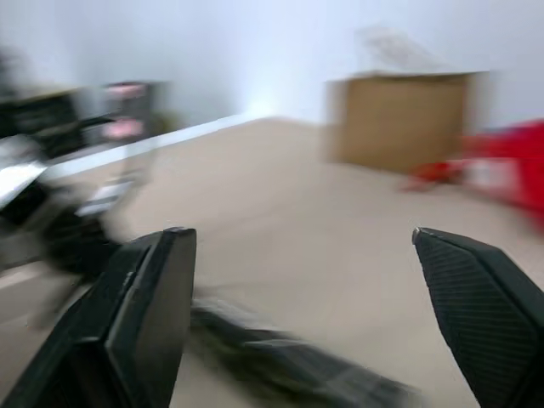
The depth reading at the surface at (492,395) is 7cm.
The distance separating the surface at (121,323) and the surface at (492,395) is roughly 7cm.
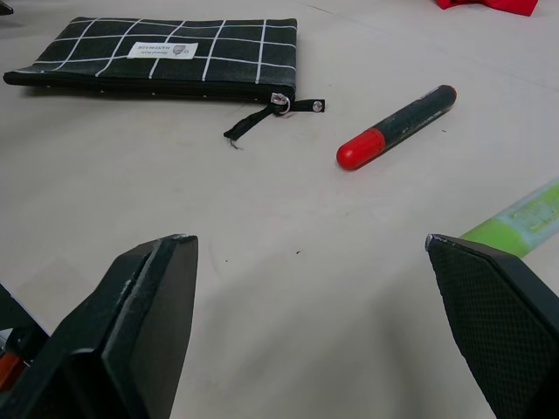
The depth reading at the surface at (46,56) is 27cm.
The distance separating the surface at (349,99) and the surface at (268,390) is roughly 22cm.
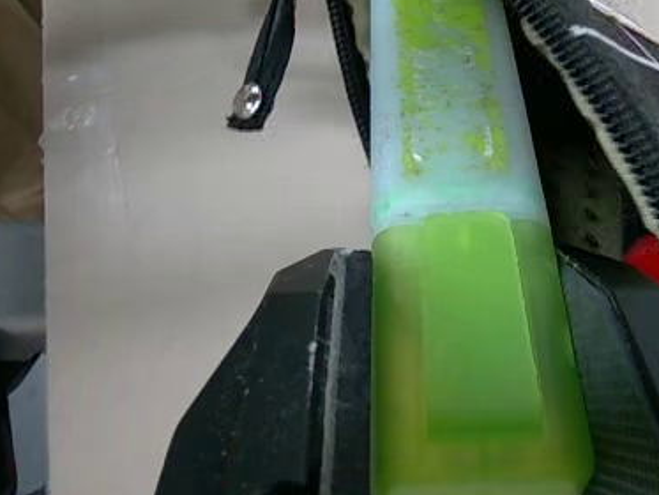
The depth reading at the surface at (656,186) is 9cm.
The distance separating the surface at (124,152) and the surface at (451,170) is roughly 19cm.
